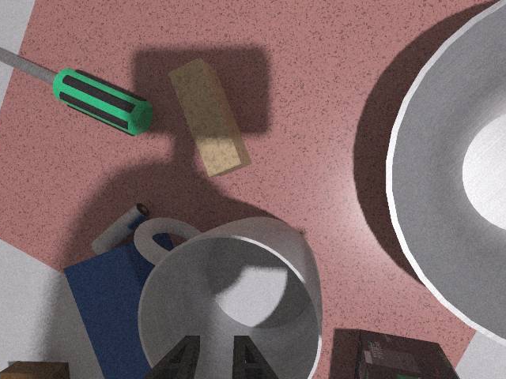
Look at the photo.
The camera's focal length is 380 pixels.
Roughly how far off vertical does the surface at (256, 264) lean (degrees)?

90 degrees

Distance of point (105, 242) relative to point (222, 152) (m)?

0.12 meters

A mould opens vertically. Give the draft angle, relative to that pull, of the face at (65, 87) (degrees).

82 degrees

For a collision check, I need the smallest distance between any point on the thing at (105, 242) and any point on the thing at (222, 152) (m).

0.06 meters

